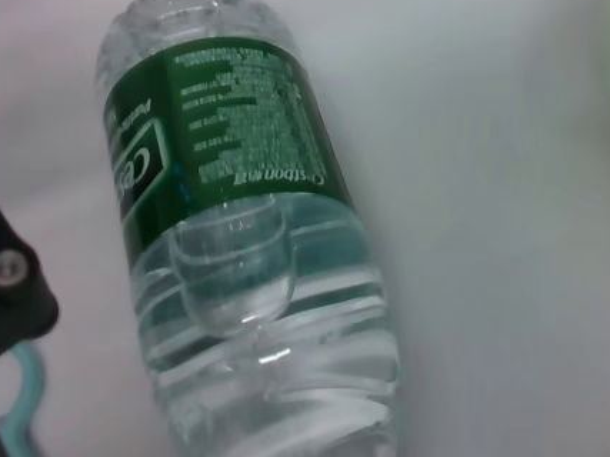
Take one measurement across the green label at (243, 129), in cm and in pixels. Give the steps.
Actual size ≈ 5.5 cm
Endpoints: (112, 166), (316, 110)
Apparent size = sqrt((316 - 112)^2 + (166 - 110)^2) = 212 px
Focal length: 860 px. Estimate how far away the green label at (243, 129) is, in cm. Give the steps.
Depth = focal length * actual size / apparent size = 860 * 5.5 / 212 = 22.3 cm
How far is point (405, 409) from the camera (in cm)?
23.2
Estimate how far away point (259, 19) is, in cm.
24.7
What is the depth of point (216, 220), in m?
0.20
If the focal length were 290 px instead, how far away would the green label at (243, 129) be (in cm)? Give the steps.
Depth = focal length * actual size / apparent size = 290 * 5.5 / 212 = 7.5 cm
